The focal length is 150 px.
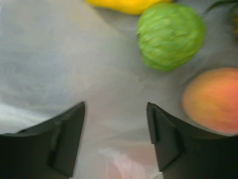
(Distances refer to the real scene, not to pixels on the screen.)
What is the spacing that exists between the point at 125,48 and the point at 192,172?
17.7cm

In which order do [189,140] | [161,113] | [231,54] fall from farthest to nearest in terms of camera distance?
[231,54]
[161,113]
[189,140]

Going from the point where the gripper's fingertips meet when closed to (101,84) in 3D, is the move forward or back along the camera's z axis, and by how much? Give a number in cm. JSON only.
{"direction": "forward", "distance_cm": 7.8}

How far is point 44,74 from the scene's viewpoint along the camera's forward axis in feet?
0.804

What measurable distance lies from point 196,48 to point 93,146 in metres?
0.205

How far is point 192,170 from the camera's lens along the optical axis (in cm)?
6.8

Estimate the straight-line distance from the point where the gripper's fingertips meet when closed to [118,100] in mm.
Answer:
75

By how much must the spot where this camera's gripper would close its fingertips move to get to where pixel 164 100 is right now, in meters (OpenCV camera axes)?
(0.067, -0.002, 0.060)

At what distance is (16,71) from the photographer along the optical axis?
0.791ft

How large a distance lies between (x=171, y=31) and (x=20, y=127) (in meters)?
0.287

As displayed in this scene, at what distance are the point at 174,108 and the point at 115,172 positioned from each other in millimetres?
131

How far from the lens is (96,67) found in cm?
22.6

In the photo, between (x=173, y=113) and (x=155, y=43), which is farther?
(x=173, y=113)

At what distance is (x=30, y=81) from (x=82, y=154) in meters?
0.152

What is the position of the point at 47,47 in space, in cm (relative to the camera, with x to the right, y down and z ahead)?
(-12.0, -7.0, 23.9)

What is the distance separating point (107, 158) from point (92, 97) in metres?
0.102

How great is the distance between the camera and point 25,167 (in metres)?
0.062

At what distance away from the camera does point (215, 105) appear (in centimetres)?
15.4

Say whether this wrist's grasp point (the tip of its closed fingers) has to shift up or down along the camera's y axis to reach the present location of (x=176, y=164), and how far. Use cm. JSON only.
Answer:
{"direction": "down", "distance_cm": 2.5}

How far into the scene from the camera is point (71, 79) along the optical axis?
237 mm

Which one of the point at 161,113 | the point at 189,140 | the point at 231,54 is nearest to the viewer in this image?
the point at 189,140

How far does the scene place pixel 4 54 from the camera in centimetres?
23.6

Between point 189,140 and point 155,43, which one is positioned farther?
point 155,43

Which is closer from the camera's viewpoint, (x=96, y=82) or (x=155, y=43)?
(x=155, y=43)

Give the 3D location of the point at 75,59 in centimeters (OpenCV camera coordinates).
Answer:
(-7.0, -4.7, 23.2)

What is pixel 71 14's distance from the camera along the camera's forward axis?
224mm

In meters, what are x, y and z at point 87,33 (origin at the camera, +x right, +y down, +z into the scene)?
(-0.050, -0.086, 0.222)
